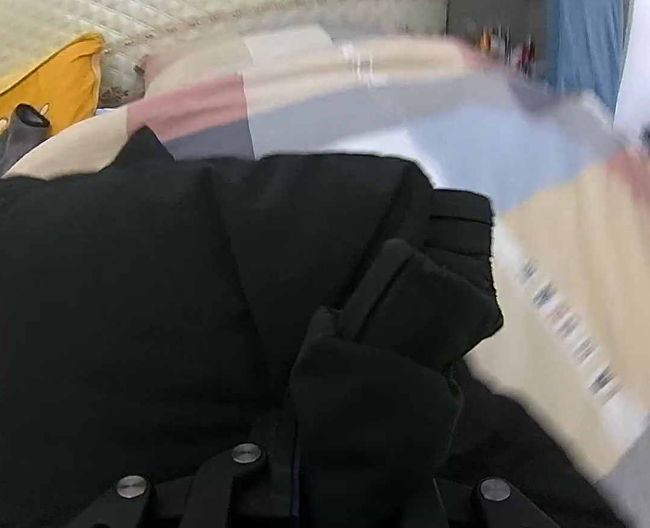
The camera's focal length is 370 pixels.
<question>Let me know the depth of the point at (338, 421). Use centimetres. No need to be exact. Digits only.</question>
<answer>7</answer>
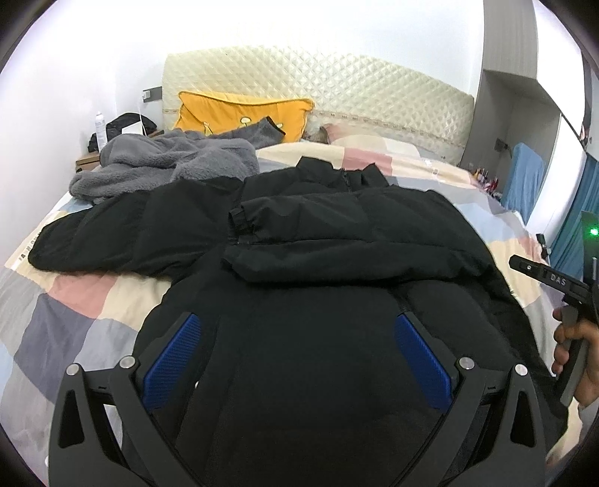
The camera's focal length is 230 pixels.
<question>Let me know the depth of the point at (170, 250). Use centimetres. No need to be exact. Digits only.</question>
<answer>28</answer>
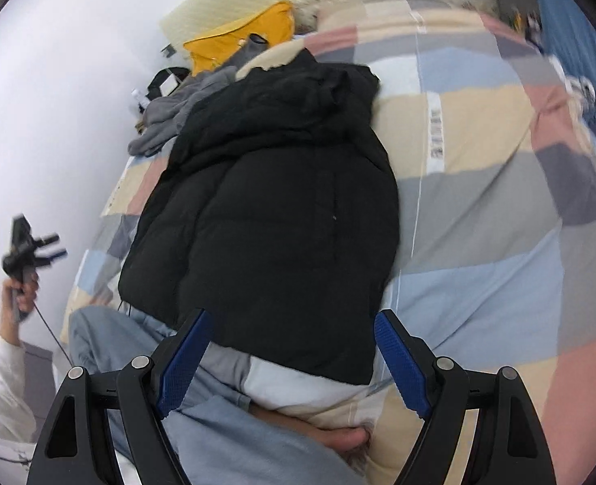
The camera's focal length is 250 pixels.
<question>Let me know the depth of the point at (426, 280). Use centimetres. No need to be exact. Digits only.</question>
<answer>25</answer>
